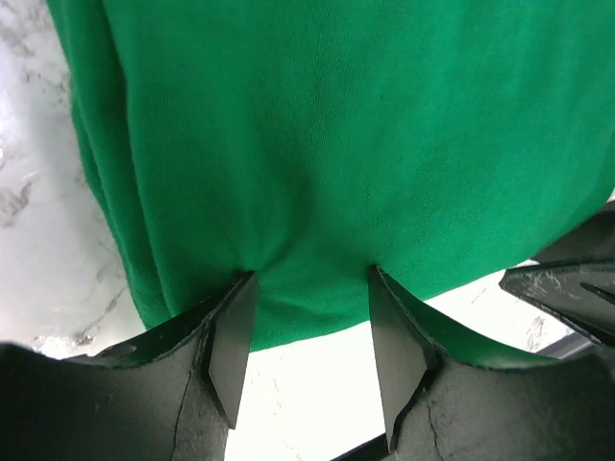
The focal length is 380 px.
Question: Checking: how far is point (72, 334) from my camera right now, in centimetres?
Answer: Roughly 12.8 cm

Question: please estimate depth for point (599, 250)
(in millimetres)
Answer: Roughly 212 mm

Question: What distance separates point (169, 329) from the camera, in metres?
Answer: Roughly 0.087 m

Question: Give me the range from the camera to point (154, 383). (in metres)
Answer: Roughly 0.057 m

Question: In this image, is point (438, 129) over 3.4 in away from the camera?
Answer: Yes

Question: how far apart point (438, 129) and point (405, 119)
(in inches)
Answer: Roughly 0.7 in

